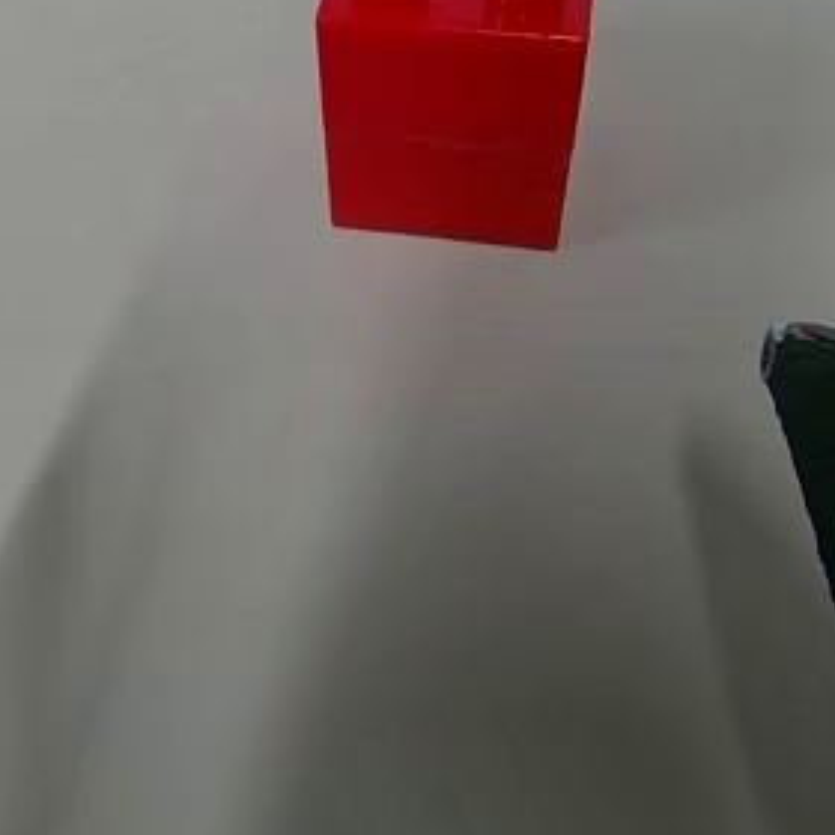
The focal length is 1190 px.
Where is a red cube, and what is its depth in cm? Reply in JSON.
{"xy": [457, 52], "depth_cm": 12.0}
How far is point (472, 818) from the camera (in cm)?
10.3
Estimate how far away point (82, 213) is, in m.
0.15
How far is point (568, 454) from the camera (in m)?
0.12
